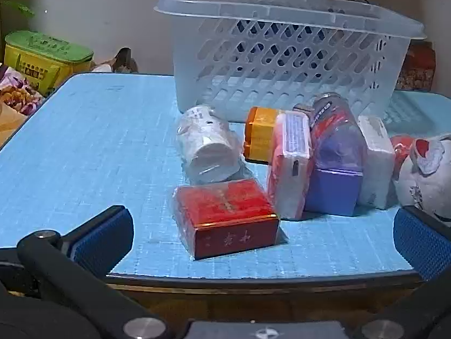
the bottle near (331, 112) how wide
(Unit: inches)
Best guess: 1.4 in.

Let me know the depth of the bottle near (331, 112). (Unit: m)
Close to 0.300 m.

